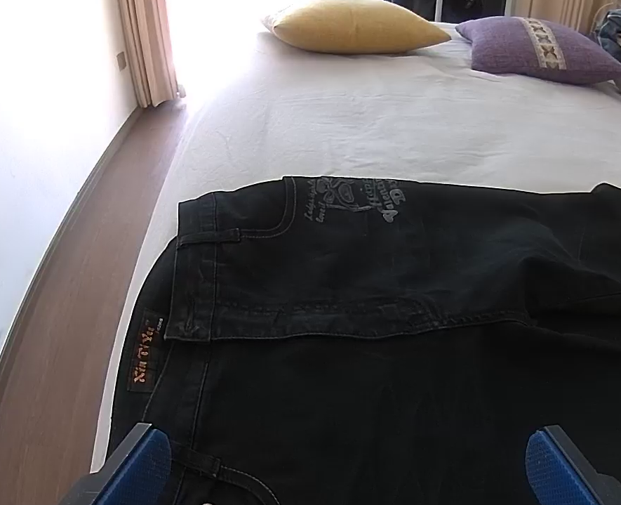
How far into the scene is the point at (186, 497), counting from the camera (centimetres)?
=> Depth: 24.3 centimetres.
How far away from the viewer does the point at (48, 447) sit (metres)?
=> Roughly 1.131 metres.
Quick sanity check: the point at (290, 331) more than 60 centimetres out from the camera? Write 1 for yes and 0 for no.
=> 0
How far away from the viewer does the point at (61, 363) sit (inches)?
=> Estimated at 54.2 inches.
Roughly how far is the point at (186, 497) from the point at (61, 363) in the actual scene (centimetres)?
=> Straight line: 142.8 centimetres.
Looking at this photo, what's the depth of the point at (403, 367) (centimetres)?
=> Roughly 31.3 centimetres from the viewpoint.
